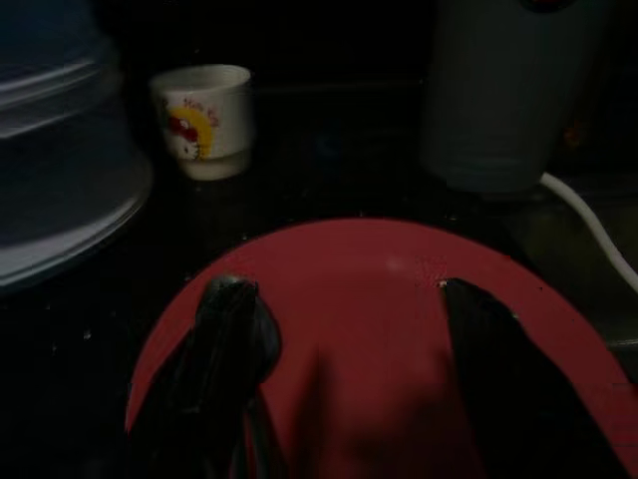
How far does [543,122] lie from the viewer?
0.314 meters

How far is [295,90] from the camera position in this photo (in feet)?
1.325

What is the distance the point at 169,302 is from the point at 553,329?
216 mm

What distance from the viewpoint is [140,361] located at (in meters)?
0.194

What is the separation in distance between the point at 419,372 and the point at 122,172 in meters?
0.270

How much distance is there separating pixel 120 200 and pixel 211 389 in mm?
282

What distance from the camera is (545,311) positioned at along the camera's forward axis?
216mm

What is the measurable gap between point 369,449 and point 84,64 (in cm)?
27.8

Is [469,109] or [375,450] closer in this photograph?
[375,450]

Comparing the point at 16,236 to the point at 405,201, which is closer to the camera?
the point at 16,236

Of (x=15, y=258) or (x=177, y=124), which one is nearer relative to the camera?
(x=15, y=258)

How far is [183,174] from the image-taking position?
373 millimetres

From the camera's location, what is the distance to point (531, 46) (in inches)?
10.70

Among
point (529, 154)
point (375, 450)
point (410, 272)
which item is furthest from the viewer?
point (529, 154)

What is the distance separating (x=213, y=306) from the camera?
0.311 ft

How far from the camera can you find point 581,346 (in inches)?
7.69

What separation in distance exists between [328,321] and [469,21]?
0.735 feet

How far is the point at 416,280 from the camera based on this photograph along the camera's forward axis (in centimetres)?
25.6

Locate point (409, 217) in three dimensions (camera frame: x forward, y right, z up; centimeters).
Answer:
(32.3, 6.9, 1.8)

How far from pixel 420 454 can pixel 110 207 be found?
10.56 inches

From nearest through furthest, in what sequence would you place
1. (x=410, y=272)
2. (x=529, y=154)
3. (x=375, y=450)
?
1. (x=375, y=450)
2. (x=410, y=272)
3. (x=529, y=154)

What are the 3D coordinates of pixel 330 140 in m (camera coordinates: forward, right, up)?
(0.432, 0.008, 0.106)

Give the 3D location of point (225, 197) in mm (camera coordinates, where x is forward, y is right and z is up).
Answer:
(346, -83, 36)
